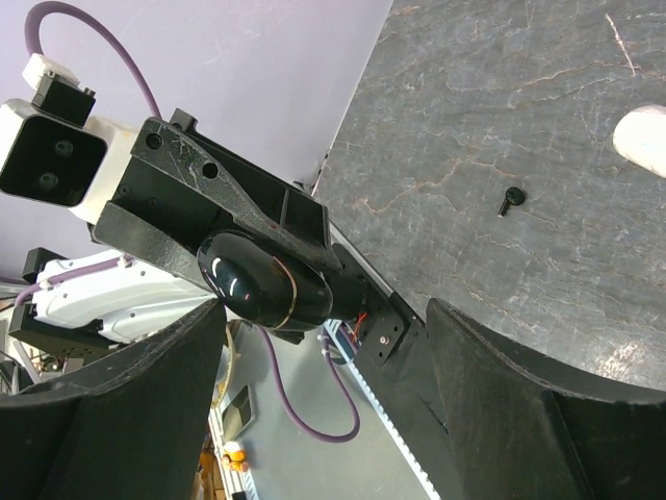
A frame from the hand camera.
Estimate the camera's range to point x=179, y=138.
about 7.6 inches

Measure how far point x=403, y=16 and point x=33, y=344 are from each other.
about 24.6 inches

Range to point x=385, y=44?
about 23.9 inches

